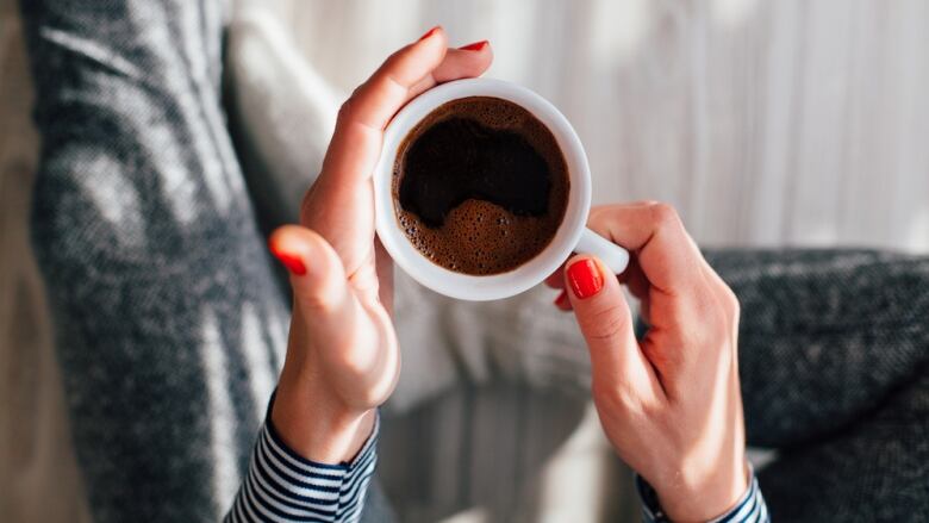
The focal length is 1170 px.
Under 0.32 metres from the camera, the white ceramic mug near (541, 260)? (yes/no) No.
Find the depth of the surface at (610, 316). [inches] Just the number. 17.8
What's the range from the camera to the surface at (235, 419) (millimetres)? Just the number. 605
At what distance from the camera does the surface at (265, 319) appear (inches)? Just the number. 24.3
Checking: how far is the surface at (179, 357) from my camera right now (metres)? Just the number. 0.601
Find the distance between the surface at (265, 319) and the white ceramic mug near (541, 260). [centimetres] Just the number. 21.6
